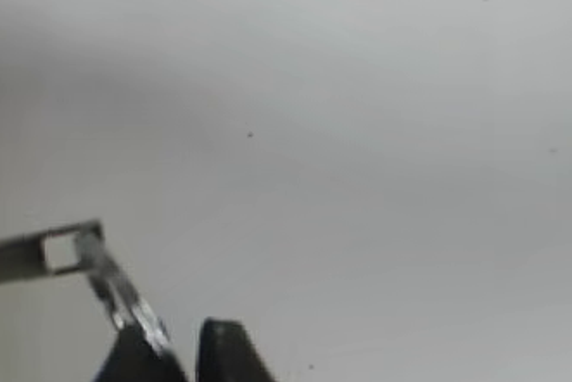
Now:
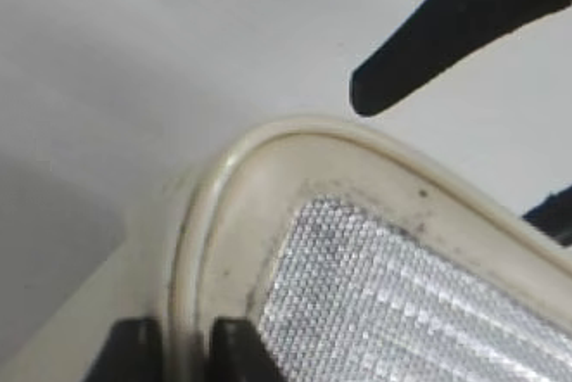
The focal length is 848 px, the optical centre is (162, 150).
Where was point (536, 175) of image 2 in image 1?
out of view
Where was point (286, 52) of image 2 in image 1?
out of view
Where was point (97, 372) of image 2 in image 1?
on the gripper
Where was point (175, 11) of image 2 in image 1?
out of view
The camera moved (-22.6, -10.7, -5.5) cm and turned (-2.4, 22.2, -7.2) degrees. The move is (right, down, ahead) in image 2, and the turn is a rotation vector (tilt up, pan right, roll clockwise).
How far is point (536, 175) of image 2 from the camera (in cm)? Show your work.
Same point in image 1: out of view, so can't triangulate
Estimated depth ≈ 37.0 cm
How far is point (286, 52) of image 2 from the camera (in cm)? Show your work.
Same point in image 1: out of view, so can't triangulate
Estimated depth ≈ 35.1 cm
